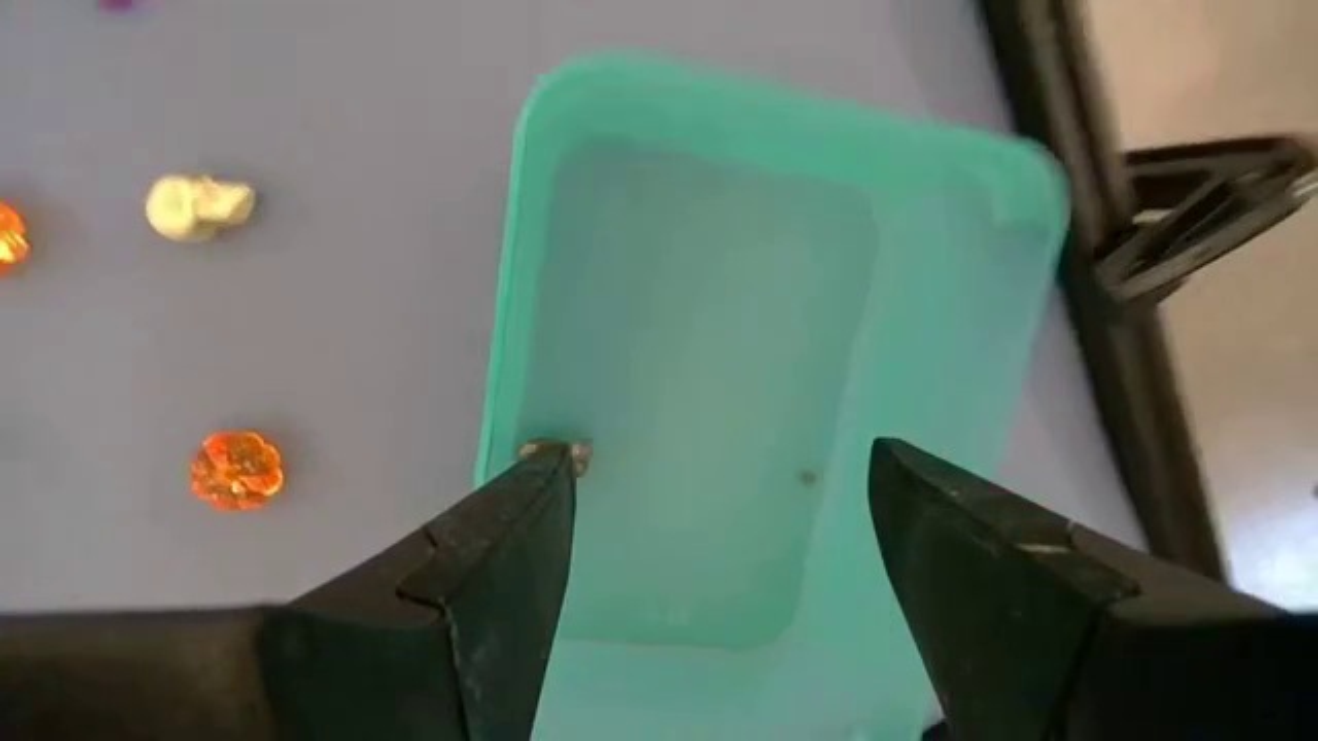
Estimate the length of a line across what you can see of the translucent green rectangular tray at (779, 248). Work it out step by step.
Physical size: about 18.1 cm
Edges: (489, 386), (1000, 447)
Apparent size = sqrt((1000 - 489)^2 + (447 - 386)^2) = 515 px
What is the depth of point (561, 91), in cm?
14.0
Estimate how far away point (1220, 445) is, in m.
0.27
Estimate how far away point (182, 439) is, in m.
0.19
